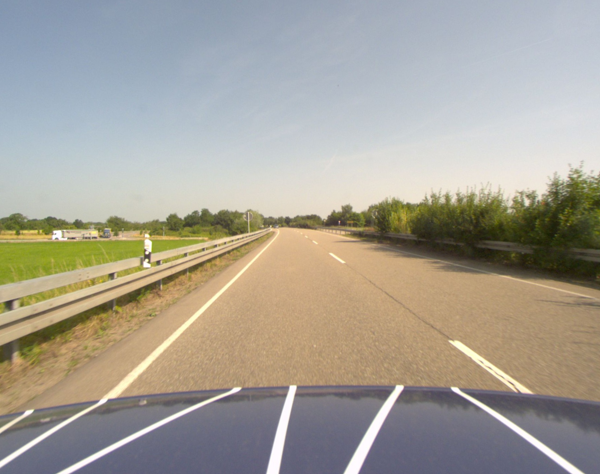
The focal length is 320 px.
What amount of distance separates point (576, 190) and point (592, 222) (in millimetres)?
876

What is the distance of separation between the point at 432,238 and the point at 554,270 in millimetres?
6855

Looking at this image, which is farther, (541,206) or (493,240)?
(493,240)

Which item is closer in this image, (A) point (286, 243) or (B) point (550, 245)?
(B) point (550, 245)

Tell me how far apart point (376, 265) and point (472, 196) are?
6316mm

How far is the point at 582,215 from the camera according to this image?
811 centimetres

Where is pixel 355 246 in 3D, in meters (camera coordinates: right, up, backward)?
(3.56, -0.60, -20.35)

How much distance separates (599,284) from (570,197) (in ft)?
7.38

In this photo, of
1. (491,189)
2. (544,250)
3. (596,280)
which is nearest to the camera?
(596,280)

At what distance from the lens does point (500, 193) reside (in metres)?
13.0

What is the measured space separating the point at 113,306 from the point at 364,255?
1191 centimetres

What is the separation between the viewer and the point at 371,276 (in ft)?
31.2

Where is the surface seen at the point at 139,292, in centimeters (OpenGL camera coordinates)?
(-299, -103, -584)

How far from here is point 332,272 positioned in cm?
1043

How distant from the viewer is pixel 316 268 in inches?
447

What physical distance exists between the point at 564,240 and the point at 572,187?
1469mm

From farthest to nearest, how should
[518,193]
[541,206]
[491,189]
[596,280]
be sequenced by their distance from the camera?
[491,189] > [518,193] > [541,206] > [596,280]

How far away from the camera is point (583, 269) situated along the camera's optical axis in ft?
26.5

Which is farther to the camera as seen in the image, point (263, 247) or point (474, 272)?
point (263, 247)

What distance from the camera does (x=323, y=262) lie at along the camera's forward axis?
13.0 m

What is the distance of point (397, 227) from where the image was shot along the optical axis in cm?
2141

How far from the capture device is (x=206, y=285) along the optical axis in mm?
8980

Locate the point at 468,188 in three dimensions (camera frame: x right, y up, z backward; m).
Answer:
(7.02, 2.04, -13.23)
